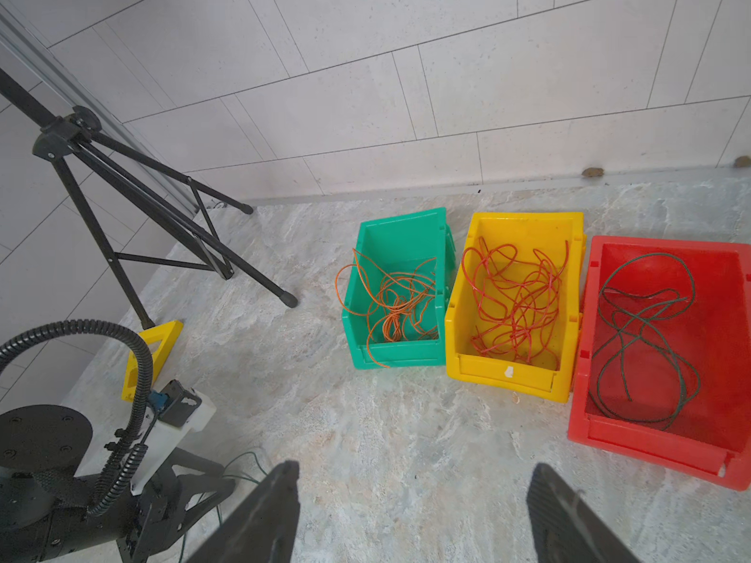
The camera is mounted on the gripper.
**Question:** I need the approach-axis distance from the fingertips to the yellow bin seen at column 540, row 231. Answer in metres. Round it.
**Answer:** 0.30

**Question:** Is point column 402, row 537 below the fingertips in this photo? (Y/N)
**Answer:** Y

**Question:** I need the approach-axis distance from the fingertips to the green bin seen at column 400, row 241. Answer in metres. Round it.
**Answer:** 0.38

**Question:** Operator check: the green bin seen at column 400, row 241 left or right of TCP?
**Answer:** left

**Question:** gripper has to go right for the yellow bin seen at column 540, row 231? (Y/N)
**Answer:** Y

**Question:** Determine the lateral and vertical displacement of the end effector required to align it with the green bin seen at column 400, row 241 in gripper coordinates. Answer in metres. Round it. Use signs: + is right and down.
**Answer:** -0.02, 0.06

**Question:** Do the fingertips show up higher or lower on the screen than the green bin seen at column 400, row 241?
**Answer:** lower

